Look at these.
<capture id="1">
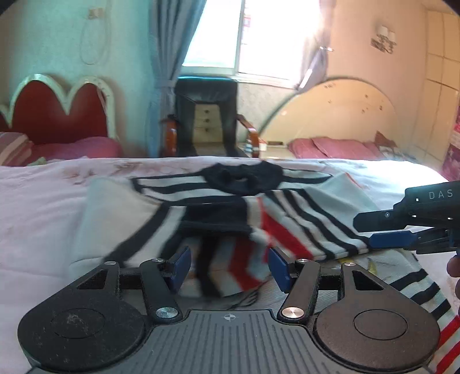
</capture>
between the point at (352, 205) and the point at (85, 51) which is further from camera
point at (85, 51)
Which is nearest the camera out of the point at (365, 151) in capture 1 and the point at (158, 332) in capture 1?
point at (158, 332) in capture 1
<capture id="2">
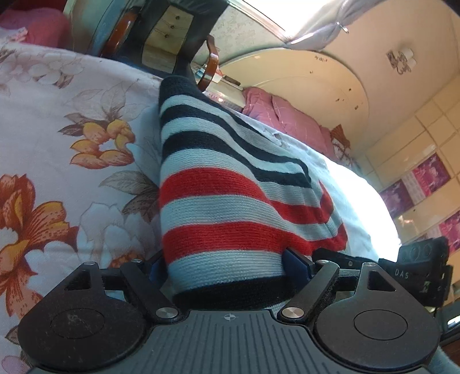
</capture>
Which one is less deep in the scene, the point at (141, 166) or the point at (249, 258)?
point at (249, 258)
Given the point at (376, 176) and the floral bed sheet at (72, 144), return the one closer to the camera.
floral bed sheet at (72, 144)
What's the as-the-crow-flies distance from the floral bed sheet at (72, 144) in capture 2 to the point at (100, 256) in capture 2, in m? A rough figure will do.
0.09
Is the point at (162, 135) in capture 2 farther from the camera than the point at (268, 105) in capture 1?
No
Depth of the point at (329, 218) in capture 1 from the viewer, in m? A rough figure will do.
0.31
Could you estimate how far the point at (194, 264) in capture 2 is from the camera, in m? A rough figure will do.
0.10
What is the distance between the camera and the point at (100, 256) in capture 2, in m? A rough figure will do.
0.11
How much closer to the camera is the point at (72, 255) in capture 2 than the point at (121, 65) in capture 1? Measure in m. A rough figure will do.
1.08
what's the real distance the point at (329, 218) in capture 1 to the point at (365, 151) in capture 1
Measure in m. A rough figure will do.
1.82
